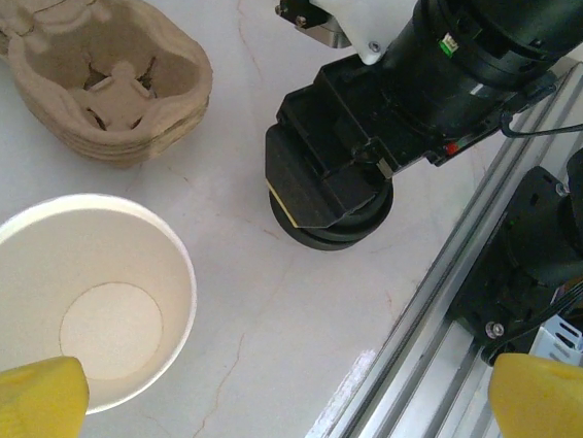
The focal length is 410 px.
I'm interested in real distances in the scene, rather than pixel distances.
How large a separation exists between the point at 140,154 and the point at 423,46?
0.561 ft

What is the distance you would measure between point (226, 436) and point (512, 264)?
0.264 m

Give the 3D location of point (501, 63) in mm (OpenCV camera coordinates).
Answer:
(77, -57, 151)

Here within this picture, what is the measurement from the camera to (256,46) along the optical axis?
14.80 inches

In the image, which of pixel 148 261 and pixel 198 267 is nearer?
pixel 148 261

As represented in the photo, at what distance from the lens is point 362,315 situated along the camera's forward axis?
0.994ft

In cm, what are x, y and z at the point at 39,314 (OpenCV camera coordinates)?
(-13.2, 5.0, 20.7)

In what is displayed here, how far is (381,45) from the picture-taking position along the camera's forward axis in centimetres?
19.4

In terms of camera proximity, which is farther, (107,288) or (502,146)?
(502,146)

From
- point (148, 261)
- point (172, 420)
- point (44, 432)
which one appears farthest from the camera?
point (172, 420)

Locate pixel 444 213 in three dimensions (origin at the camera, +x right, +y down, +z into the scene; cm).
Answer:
(13.6, -0.4, 36.3)

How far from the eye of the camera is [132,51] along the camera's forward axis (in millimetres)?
284

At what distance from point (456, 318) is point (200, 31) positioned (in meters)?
0.330

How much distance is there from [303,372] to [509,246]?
0.207 m

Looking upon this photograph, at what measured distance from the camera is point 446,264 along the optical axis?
343mm

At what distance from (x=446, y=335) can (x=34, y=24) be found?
1.172ft

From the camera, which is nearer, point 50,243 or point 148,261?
point 50,243

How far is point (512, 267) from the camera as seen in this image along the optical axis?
0.344 meters

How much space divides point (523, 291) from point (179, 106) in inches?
11.81

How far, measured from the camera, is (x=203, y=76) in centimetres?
26.4

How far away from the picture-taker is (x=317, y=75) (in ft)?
0.634

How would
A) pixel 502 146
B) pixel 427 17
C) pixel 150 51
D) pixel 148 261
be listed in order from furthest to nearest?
pixel 502 146 → pixel 150 51 → pixel 148 261 → pixel 427 17

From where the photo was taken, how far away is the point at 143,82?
298 millimetres
